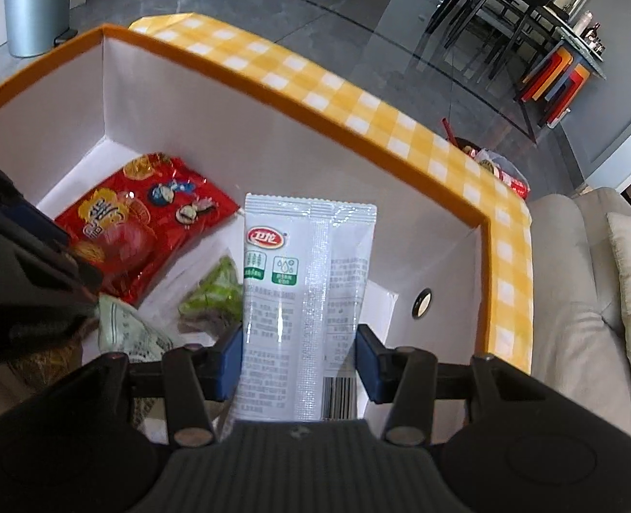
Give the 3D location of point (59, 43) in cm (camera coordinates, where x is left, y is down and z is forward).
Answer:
(85.6, -71.3, 83.0)

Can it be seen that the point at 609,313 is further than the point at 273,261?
Yes

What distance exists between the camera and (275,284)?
14.5 cm

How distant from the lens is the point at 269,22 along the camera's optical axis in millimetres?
1376

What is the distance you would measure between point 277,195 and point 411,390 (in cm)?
19.8

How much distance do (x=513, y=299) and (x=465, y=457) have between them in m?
0.367

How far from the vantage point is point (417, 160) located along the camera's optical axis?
1.363 feet

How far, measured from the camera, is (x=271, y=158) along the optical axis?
230mm

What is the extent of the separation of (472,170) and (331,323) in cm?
40.7

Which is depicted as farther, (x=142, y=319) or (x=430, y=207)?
(x=430, y=207)

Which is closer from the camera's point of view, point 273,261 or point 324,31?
point 273,261

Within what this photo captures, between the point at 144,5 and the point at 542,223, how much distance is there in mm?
1638

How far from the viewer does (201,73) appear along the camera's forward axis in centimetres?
19.4

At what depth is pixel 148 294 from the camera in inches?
8.72

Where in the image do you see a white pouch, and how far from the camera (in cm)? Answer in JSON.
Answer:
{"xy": [306, 289], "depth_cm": 14.5}

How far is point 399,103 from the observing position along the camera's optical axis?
1365 mm

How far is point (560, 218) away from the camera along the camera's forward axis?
60.7 cm

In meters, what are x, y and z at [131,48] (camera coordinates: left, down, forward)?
(0.121, -0.139, 0.190)
